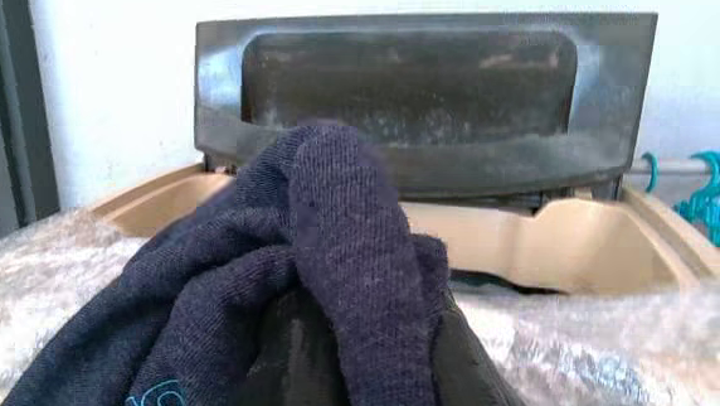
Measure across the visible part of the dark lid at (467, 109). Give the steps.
Physical span ~ 42.4 cm
Edge pixels: (196, 109), (641, 109)
Span in pixels = 641 - 196 = 445 px
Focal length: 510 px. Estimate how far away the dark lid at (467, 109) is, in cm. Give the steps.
Distance from the camera = focal length * physical span / span in pixels = 510 * 42.4 / 445 = 48.6 cm
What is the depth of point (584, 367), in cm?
19.1
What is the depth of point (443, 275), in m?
0.08
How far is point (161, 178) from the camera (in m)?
0.51
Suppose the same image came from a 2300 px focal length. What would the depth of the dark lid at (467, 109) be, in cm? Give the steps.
Distance from the camera = focal length * physical span / span in pixels = 2300 * 42.4 / 445 = 219.1 cm
